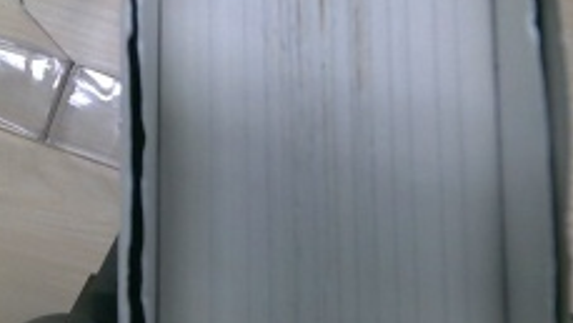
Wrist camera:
Operator: What's the length of the vector from the point at x=58, y=66 to the point at x=198, y=81? (in cm) Number only.
Robot: 25.6
Operator: need distance the spot at x=341, y=211 to the point at x=299, y=91
(in cm) Number only.
Robot: 1.5
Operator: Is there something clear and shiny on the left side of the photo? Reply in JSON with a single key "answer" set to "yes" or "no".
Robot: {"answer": "yes"}
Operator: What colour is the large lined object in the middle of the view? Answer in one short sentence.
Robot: It is grey.
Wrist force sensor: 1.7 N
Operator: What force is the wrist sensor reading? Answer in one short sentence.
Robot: The wrist force sensor reads 1.7 N.
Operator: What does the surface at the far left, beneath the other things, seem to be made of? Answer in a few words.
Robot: Light wood or wood-look laminate
